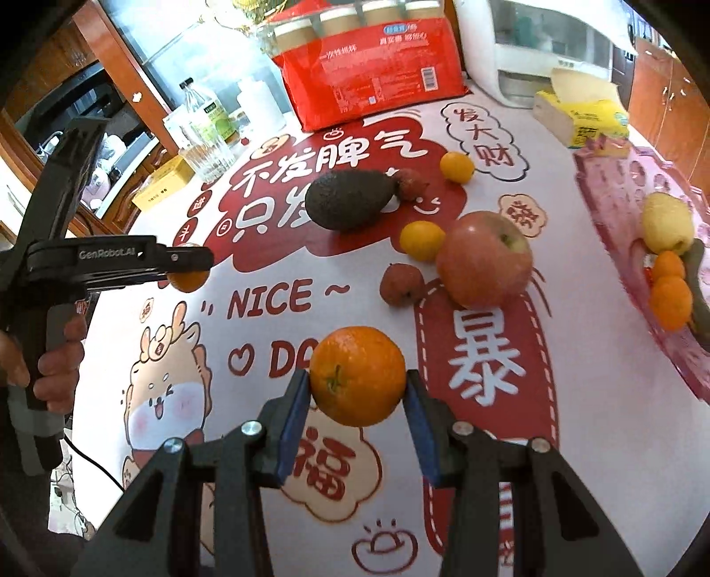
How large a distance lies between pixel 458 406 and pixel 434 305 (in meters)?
0.075

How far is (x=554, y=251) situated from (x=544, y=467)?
0.642 ft

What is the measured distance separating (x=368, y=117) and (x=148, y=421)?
51.9 cm

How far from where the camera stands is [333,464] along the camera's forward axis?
16.3 centimetres

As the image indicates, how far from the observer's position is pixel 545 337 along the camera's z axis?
0.522ft

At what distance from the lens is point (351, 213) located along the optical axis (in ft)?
0.715

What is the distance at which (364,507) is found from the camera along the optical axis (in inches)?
5.66

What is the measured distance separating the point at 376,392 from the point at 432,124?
14.46 inches

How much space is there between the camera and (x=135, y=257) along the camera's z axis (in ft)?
0.346

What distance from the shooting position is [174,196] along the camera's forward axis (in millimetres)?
446

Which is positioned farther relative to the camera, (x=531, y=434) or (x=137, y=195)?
(x=137, y=195)

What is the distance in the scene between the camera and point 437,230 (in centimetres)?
19.3

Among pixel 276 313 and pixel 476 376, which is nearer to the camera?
pixel 476 376

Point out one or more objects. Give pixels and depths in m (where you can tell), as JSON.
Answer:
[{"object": "tissue box", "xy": [581, 117]}, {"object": "white appliance", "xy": [542, 54]}, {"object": "apple", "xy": [483, 258], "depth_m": 0.144}, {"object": "avocado", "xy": [348, 198], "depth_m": 0.212}, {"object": "yellow pear", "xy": [668, 222]}, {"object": "pink fruit tray", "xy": [621, 186]}]

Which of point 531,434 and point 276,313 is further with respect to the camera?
point 276,313

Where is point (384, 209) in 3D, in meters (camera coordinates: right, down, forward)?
(0.028, -0.094, 0.251)

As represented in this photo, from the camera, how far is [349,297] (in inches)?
8.57

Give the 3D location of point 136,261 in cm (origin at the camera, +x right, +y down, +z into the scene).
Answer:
(-11.4, -2.3, 10.6)
